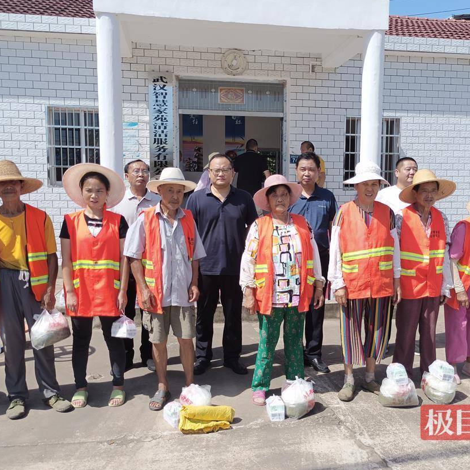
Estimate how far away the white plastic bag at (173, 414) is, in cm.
336.5
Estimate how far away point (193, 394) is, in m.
3.432
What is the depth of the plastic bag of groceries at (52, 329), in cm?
344.7
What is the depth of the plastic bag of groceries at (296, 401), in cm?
345.5
